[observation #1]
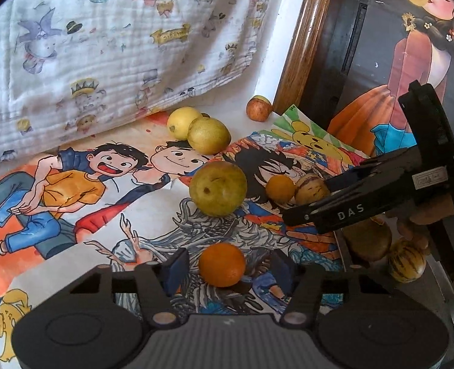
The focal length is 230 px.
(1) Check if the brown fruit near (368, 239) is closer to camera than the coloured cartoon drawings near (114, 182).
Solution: yes
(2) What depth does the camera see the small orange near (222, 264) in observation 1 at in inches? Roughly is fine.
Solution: 6 inches
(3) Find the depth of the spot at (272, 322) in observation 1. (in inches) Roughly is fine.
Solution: 2 inches
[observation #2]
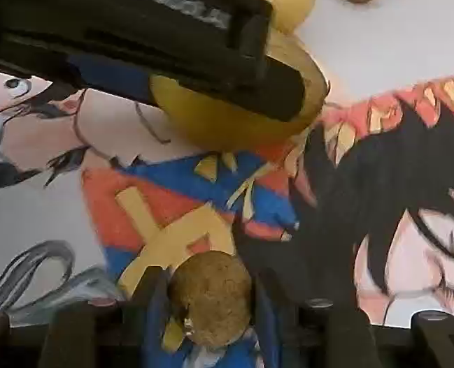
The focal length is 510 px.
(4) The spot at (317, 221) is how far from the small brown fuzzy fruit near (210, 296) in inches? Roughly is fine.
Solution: 3 inches
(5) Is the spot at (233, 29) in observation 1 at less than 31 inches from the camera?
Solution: yes
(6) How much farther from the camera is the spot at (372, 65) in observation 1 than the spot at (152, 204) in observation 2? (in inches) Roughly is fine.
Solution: 16 inches
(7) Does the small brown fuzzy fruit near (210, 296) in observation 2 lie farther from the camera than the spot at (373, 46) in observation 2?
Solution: no
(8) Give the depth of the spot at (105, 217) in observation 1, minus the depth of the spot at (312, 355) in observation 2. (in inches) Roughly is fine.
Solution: 3 inches
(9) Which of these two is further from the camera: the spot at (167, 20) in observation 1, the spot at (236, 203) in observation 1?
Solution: the spot at (167, 20) in observation 1
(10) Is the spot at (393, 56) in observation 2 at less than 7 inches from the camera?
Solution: no
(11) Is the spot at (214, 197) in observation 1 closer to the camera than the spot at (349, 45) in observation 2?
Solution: yes
